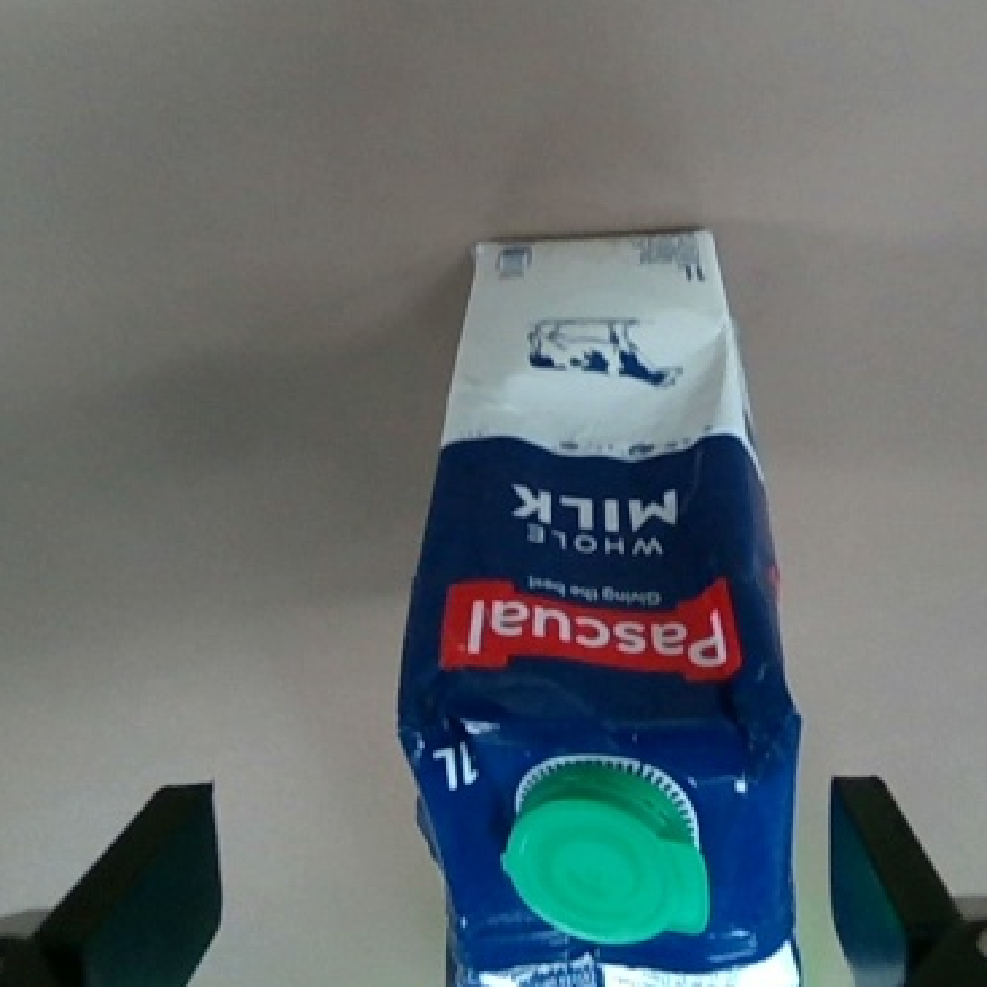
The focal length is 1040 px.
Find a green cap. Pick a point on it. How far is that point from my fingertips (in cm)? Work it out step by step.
Where the fingertips would meet: pixel (524, 797), depth ~ 16.4 cm
Green cap: pixel (598, 851), depth ~ 17.3 cm
Forward = object depth - fingertip depth = 17.3 - 16.4 = 0.9 cm
Right of the fingertips ~ 1.2 cm
Down from the fingertips ~ 1.2 cm
Straight-line distance = sqrt(forward**2 + right**2 + down**2) = sqrt(0.9**2 + 1.2**2 + 1.2**2) = 1.9 cm
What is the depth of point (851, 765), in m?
0.46
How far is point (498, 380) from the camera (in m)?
0.27
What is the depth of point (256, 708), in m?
0.44
